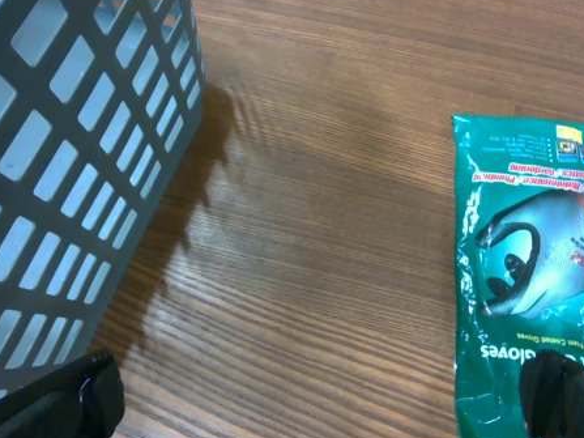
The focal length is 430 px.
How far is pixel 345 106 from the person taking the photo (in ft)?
1.172

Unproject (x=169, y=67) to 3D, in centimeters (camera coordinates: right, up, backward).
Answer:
(-7.1, 8.9, -25.5)

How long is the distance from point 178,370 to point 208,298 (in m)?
0.052

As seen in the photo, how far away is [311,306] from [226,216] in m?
0.095

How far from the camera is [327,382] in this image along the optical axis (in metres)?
0.286

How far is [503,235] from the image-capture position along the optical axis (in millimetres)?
293

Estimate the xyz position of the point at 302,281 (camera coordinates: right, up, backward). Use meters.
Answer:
(0.008, -0.046, -0.310)

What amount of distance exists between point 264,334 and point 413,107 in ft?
0.721

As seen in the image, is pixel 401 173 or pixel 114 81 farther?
pixel 401 173

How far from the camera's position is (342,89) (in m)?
0.363

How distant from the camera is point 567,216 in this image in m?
0.293

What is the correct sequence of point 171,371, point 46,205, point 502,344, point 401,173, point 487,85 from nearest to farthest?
point 46,205
point 502,344
point 171,371
point 401,173
point 487,85

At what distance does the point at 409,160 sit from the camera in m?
0.337

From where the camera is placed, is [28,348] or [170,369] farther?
[170,369]

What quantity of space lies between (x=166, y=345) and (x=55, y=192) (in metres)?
0.148

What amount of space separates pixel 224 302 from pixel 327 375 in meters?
0.089

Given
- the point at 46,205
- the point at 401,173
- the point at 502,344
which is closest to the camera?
the point at 46,205

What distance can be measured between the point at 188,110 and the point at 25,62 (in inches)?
6.18

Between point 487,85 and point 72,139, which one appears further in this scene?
point 487,85

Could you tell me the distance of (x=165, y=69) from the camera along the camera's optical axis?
0.250 m

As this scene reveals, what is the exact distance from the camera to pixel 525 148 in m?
0.311

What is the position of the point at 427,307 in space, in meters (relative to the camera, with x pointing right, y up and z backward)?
(0.098, -0.064, -0.297)

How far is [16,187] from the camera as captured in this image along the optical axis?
6.71 inches
